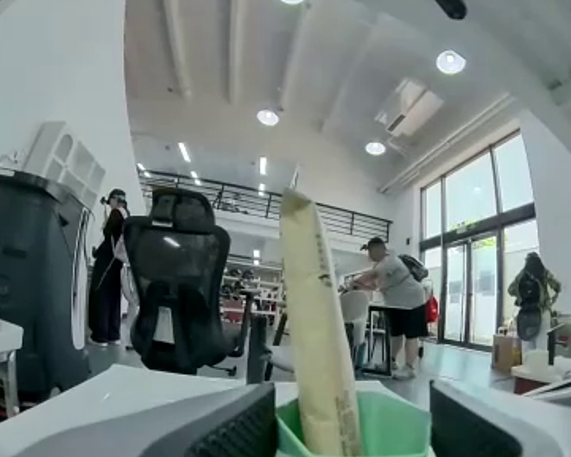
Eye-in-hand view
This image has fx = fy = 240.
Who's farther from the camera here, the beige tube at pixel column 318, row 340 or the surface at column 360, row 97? My answer is the surface at column 360, row 97.
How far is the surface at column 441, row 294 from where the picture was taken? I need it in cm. It's roughly 448.4 centimetres from the lens.
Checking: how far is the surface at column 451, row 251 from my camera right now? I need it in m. I'd say 4.558 metres.
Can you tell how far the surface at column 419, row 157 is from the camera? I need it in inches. Roughly 211.7 inches.
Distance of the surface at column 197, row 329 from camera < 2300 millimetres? yes
